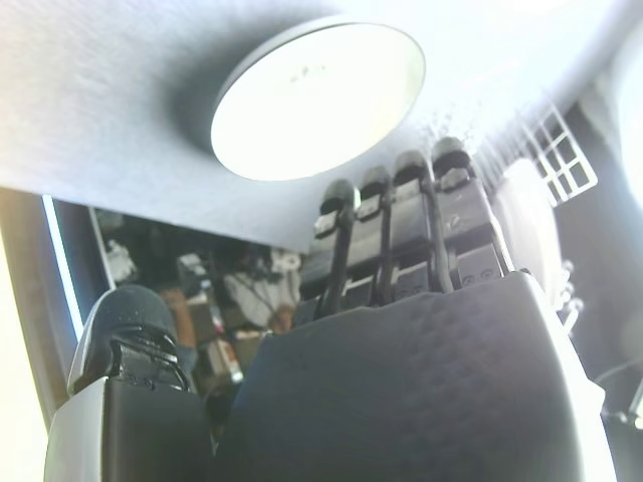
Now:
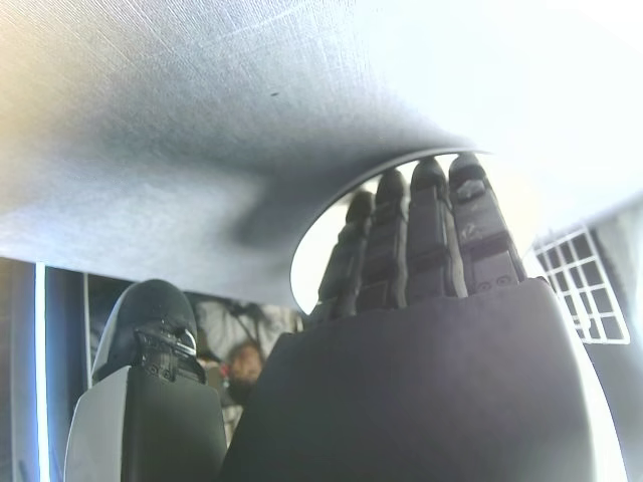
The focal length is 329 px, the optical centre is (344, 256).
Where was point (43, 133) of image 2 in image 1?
out of view
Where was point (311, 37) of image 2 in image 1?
out of view
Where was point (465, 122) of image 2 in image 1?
out of view
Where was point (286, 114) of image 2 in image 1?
out of view
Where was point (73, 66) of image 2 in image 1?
out of view
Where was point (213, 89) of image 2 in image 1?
out of view
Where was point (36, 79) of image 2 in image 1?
out of view
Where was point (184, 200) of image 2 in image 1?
[117, 93]
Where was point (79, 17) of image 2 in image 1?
out of view
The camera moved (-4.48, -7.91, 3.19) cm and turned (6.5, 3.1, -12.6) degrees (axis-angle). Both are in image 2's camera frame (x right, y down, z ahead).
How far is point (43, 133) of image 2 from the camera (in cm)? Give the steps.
In image 1: out of view, so can't triangulate
Estimated depth ≈ 11.2 cm
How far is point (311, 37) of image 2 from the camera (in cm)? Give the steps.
In image 1: out of view, so can't triangulate
Estimated depth ≈ 10.0 cm
